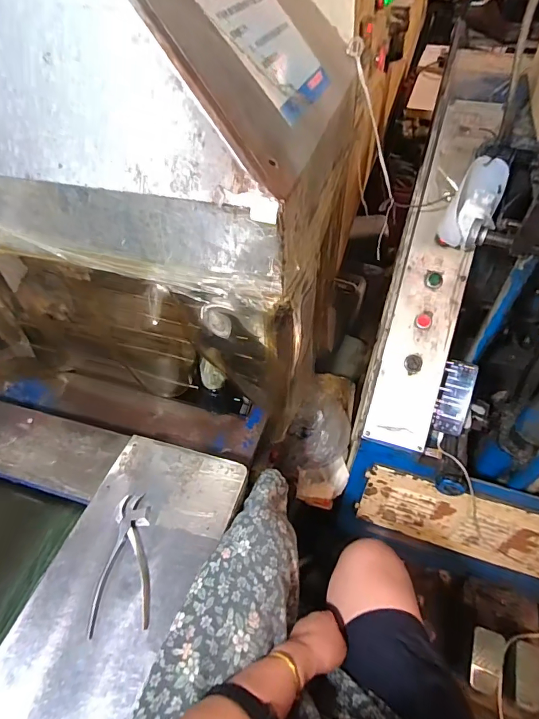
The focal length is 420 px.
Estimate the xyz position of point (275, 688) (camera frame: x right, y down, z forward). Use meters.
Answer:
(0.007, 0.361, 0.462)

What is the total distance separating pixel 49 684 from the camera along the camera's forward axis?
0.513 metres

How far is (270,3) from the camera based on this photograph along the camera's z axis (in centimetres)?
58.4

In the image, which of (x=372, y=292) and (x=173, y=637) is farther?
(x=372, y=292)

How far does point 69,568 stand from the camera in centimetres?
59.8

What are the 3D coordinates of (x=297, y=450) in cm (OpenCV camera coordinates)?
(8.8, 28.4, 130.5)

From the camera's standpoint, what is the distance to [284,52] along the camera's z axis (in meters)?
0.572

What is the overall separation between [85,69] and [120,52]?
0.049 metres

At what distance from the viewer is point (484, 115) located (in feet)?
2.820

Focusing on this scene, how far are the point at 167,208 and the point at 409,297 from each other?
0.561 m

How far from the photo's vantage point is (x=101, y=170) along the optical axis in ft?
1.672

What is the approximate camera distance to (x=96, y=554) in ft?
2.004

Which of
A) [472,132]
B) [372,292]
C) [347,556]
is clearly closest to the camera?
[347,556]

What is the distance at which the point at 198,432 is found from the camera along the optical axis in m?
0.850

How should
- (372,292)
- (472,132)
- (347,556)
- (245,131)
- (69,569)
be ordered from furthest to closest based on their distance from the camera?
(372,292) → (472,132) → (347,556) → (69,569) → (245,131)

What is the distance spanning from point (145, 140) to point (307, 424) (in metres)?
0.978

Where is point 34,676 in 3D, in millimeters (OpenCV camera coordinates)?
(-288, 389, 515)

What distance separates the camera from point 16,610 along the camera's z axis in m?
0.590

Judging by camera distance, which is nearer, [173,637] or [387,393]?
[173,637]

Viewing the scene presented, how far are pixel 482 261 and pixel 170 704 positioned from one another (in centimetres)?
97.5

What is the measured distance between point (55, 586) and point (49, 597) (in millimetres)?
13

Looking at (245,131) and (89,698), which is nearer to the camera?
(245,131)

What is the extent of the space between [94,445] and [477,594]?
1.156m
